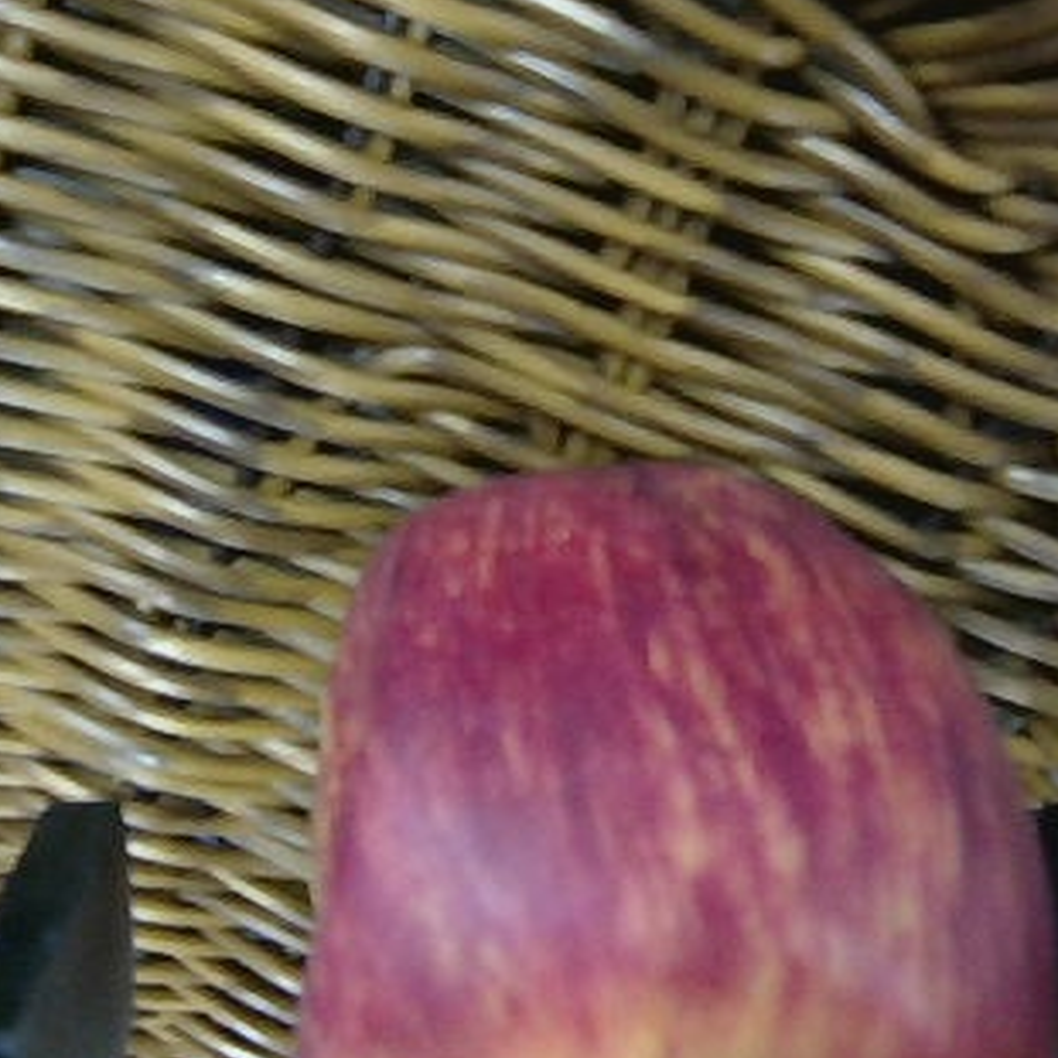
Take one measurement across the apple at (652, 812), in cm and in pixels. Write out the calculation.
Actual size ≈ 5.3 cm
Endpoints: (319, 812), (1025, 812)
Apparent size = 1025 - 319 = 706 px
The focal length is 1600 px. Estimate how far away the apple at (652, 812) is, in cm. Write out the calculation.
Distance from the camera = focal length · actual size / apparent size = 1600 · 5.3 / 706 = 12.0 cm
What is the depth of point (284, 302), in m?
0.151
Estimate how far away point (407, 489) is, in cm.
16.3
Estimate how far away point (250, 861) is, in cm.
18.7
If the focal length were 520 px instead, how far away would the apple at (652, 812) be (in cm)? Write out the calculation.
Distance from the camera = focal length · actual size / apparent size = 520 · 5.3 / 706 = 3.9 cm
